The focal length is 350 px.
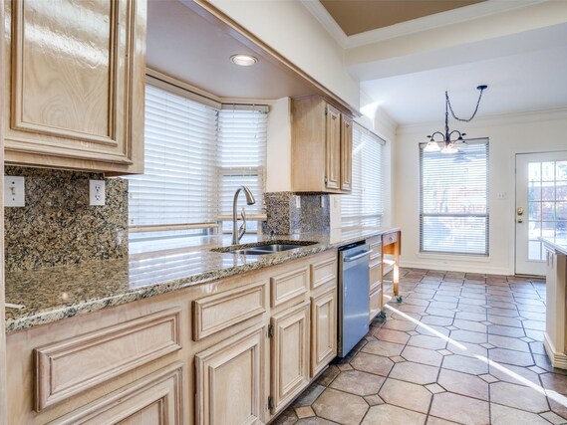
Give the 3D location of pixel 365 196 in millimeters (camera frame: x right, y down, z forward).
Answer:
(1183, -230, 5088)

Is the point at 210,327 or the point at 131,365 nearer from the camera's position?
the point at 131,365

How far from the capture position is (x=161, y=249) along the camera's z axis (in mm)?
1957

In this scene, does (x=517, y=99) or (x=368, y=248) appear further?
(x=517, y=99)

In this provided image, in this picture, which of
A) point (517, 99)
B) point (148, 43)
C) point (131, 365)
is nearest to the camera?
point (131, 365)

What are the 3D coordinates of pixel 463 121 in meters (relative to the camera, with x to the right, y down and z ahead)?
(2.89, -1.45, 5.59)

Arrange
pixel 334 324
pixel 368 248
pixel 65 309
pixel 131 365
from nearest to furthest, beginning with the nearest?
pixel 65 309 → pixel 131 365 → pixel 334 324 → pixel 368 248

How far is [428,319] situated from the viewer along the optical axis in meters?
3.36

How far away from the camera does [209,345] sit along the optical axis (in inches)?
50.9

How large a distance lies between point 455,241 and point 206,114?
15.8 ft

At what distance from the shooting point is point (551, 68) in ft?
11.9

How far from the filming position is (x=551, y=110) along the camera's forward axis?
5.12 metres

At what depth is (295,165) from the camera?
3.05 m

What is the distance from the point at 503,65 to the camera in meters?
3.53

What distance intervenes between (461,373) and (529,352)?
28.6 inches

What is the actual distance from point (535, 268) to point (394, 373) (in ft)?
14.1

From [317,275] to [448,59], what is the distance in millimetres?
2092

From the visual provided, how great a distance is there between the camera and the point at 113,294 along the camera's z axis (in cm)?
96

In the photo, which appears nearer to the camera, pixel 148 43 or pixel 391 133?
pixel 148 43

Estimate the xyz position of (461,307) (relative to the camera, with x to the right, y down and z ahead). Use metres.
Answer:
(1.93, 1.02, 3.77)

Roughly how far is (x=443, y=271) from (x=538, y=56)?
11.4ft

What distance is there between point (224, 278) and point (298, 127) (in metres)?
1.97

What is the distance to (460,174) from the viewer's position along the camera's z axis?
5792 mm
